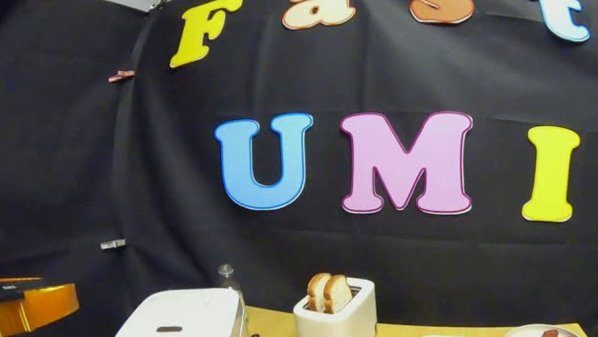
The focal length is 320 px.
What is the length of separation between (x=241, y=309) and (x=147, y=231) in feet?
2.117

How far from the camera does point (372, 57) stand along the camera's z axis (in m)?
0.874

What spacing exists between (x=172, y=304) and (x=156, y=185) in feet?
1.866

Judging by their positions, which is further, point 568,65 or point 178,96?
point 178,96

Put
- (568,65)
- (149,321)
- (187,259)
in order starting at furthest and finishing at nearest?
(187,259), (568,65), (149,321)

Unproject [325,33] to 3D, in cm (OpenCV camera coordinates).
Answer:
(4.7, -48.1, 92.6)

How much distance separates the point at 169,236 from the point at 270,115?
1.901ft

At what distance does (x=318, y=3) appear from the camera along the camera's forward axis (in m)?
0.935

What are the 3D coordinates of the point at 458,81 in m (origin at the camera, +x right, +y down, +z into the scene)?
(0.429, -0.301, 0.797)

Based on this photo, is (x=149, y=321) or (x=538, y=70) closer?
(x=149, y=321)

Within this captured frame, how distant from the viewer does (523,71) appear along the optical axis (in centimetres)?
73.7

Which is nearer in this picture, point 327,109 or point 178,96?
point 327,109

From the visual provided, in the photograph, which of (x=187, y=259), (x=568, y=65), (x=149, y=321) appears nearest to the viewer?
(x=149, y=321)

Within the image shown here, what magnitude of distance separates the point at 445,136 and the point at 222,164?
67.1 cm

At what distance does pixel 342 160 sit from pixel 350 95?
0.706ft

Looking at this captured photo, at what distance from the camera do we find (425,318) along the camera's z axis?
0.789 metres

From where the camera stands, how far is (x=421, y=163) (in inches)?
32.27

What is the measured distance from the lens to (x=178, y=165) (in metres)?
1.030

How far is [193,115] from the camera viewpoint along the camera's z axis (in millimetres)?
1033

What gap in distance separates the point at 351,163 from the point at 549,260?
67.7cm

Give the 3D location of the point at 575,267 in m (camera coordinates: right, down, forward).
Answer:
(0.809, 0.315, 0.631)

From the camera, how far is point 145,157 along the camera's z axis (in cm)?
106.0

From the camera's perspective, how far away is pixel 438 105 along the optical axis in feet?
2.664
